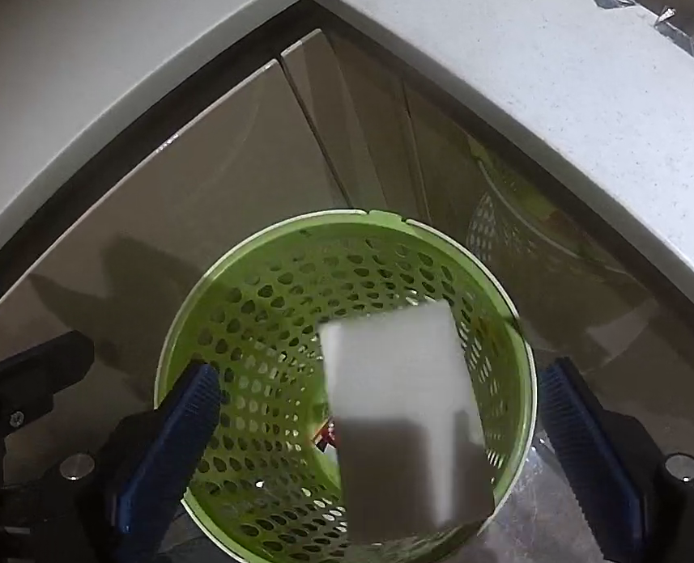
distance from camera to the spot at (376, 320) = 22.5 centimetres
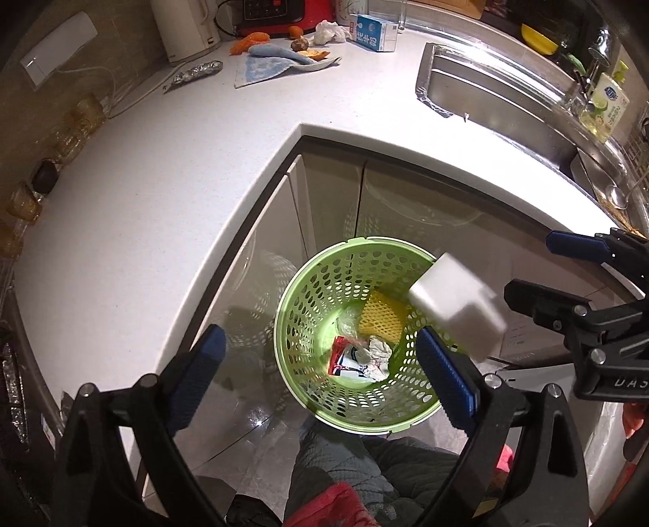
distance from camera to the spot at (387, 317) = 47.7 centimetres
